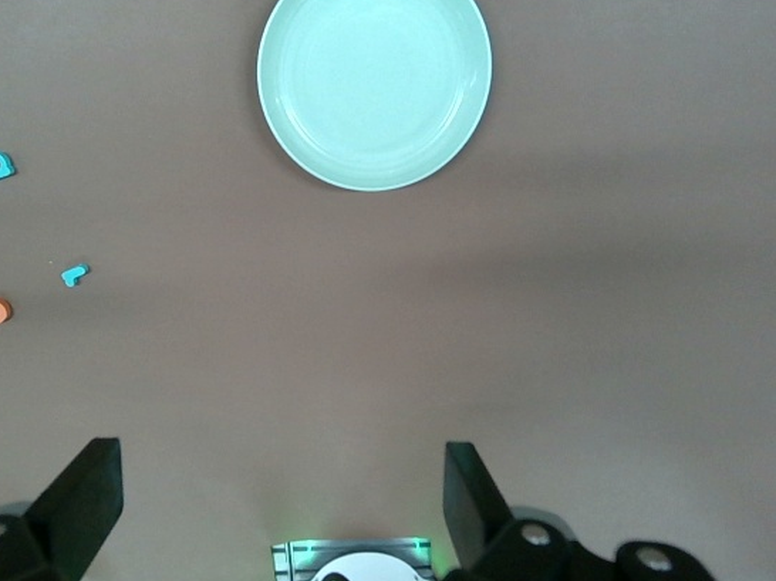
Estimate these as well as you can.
Sideways and up-down adjustment to point the claw at the blue plate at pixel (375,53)?
(a) right 5.8 cm; up 19.7 cm (b) left 5.8 cm; down 19.7 cm (c) left 5.8 cm; up 19.7 cm (d) right 5.8 cm; down 19.7 cm
Answer:
(a) right 5.8 cm; up 19.7 cm
Distance from the jaw tips to the blue plate along the approach axis?
(a) 147.8 cm (b) 70.8 cm (c) 33.9 cm
Answer:
(c) 33.9 cm
